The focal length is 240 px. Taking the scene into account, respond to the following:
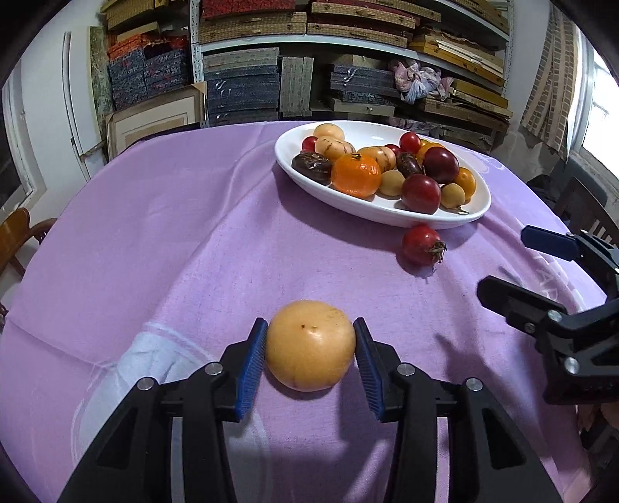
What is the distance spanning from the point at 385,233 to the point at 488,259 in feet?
0.356

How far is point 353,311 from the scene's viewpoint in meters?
0.149

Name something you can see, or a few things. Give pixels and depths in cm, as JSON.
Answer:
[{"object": "pale orange fruit", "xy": [310, 344], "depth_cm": 9.7}]

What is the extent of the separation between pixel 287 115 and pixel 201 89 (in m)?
0.497

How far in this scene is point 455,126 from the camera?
1061 mm

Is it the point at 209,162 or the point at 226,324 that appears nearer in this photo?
the point at 226,324

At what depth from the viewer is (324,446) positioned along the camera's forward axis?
3.71 inches

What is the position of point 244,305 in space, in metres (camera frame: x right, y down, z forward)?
(-0.043, 0.027, 0.148)

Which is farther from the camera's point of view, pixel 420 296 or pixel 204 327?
pixel 420 296

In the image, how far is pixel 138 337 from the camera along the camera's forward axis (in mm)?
101

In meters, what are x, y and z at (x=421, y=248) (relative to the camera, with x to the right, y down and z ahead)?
(0.080, -0.011, 0.158)

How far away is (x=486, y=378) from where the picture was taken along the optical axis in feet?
0.362

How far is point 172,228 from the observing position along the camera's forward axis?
19.7 cm

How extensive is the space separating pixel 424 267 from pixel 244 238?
143 mm

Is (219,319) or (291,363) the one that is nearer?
(291,363)

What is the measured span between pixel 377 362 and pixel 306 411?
0.053 m

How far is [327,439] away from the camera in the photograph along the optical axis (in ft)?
0.317

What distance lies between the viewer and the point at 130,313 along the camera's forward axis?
0.135 meters
